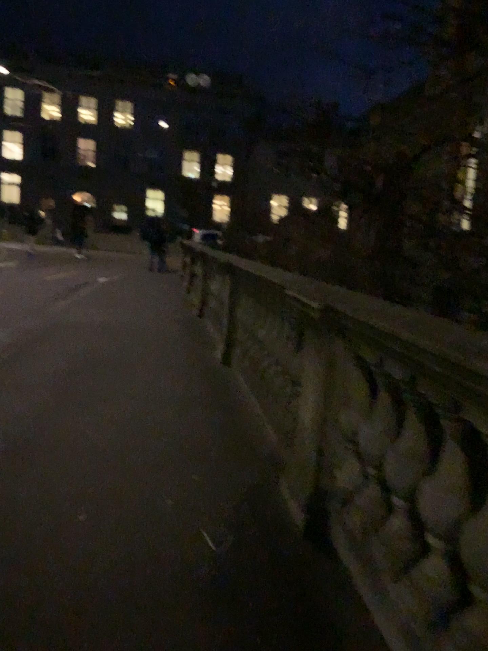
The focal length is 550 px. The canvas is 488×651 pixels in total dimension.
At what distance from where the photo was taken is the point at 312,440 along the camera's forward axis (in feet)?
9.91

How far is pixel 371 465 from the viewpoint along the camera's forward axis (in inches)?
89.1

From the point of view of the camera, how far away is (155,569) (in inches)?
85.0

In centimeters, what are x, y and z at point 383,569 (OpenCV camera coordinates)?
(51, 90, 196)

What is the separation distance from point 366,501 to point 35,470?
5.88 ft

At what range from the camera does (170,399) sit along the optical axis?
14.3 feet

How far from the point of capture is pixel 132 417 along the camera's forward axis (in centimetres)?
388

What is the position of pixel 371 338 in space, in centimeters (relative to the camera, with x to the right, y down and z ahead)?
(51, 8, 218)

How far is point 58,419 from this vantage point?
3779 millimetres

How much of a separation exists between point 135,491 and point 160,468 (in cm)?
30

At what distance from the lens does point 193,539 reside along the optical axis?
2.38 m

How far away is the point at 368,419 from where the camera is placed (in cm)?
234

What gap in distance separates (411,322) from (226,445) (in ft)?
6.17

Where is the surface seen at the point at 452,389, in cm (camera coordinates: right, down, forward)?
(61, 21, 158)

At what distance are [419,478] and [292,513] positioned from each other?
945mm

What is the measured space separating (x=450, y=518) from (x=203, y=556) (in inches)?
42.0

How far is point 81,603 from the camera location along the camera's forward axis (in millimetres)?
1939

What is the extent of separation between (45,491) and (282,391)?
5.62 ft
